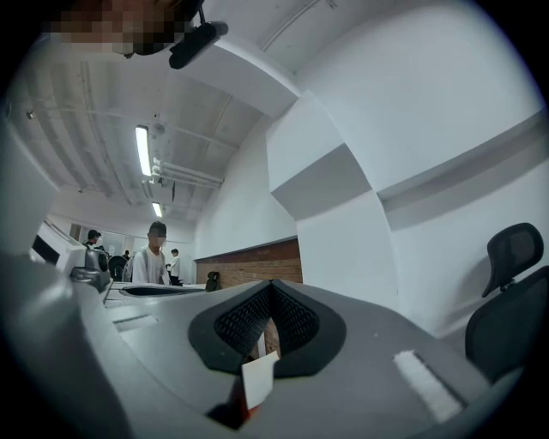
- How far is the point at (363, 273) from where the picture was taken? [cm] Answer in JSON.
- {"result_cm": 39.4}
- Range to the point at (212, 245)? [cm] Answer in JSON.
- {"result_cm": 228.7}
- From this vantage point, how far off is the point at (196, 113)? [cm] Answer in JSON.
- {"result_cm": 134.8}
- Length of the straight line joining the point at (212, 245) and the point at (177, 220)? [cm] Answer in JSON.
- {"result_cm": 378.3}
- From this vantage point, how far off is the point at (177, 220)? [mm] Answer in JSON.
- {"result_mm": 4683}
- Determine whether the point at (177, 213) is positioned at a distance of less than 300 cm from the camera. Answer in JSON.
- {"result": false}
